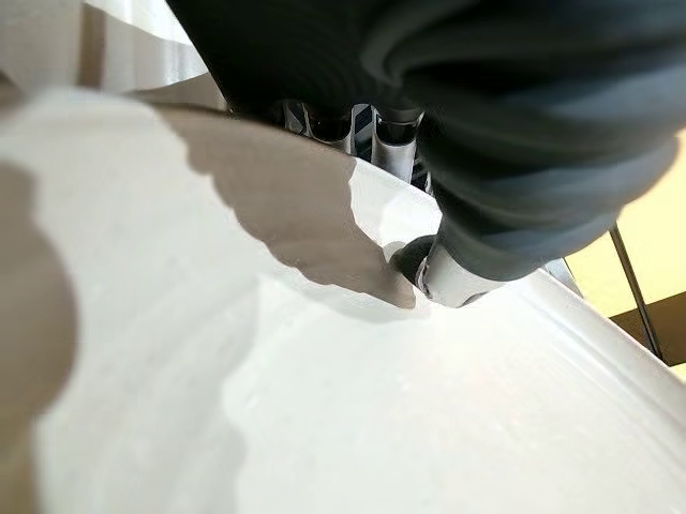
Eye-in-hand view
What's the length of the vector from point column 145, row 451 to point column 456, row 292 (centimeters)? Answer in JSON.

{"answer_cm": 7.9}

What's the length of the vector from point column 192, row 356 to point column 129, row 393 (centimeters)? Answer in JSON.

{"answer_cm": 1.5}

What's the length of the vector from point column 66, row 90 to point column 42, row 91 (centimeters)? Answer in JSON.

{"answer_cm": 0.6}

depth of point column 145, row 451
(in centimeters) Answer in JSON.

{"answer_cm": 7.3}

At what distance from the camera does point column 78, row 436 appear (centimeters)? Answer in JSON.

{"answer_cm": 6.9}

